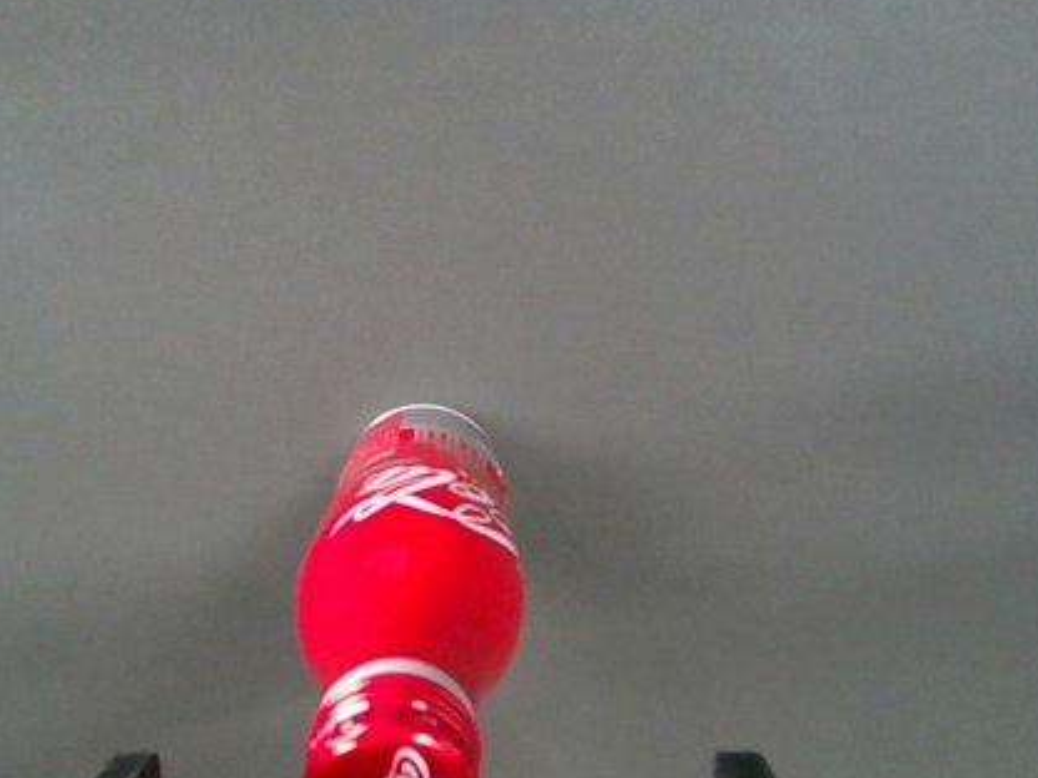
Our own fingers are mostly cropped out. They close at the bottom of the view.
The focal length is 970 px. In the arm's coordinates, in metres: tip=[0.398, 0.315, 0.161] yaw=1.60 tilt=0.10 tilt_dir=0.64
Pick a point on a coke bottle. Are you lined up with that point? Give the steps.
Coke bottle: at (407, 642)
Going straight down, the gripper lands at: (427, 772)
Gap right in the image ≈ -0.004 m
Gap up in the image ≈ 0.010 m
Image right, in the arm's axes = (cos(yaw), sin(yaw)) = (cos(1.60), sin(1.60)) = (-0.029, 1.000)
Image up, in the arm's axes = (-sin(yaw), cos(yaw)) = (-1.000, -0.029)
Move = gap right × image right + gap up × image up = -0.004 × (-0.029, 1.000) + 0.010 × (-1.000, -0.029) = (-0.010, -0.004) m
New position = tip + move = (0.398, 0.315) + (-0.010, -0.004) = (0.388, 0.311) m
Length of the move = √((-0.010)² + (-0.004)²) = 0.011 m
Lined up (within 0.02 m)? 0.011 < 0.02, so yes
